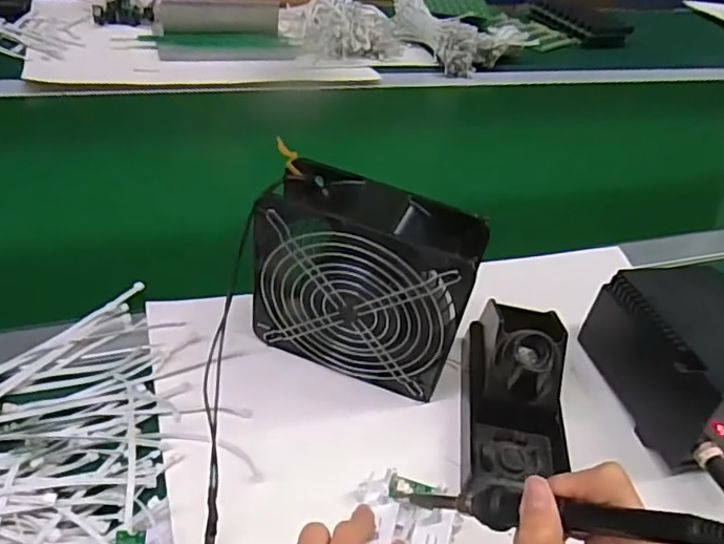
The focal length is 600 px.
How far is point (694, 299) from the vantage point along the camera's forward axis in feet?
1.493

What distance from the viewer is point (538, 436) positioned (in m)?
0.448

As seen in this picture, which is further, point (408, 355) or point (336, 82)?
point (336, 82)

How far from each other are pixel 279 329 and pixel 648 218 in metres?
1.354

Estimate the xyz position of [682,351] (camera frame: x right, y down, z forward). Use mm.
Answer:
(229, 57, 430)

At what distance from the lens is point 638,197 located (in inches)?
60.65

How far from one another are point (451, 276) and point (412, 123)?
1322mm

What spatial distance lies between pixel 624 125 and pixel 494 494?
1.393m

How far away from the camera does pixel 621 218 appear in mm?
1592

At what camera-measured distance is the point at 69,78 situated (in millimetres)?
750

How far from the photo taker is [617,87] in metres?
1.457

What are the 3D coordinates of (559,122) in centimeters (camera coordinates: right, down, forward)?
(51.2, -38.7, 156.2)

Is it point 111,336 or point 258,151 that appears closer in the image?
point 111,336

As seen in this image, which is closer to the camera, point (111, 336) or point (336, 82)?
point (111, 336)

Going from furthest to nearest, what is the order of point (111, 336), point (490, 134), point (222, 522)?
point (490, 134), point (111, 336), point (222, 522)

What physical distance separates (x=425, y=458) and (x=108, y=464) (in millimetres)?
212

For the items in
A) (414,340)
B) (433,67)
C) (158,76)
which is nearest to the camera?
(414,340)

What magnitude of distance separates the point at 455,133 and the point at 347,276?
131.9 centimetres

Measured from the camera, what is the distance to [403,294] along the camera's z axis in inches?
15.53

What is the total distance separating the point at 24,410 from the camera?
0.401 m

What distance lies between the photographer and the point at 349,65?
90.1 cm

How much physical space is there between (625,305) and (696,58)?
3.634ft

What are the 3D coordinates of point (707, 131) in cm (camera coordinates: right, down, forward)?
(78.2, -31.7, 136.4)
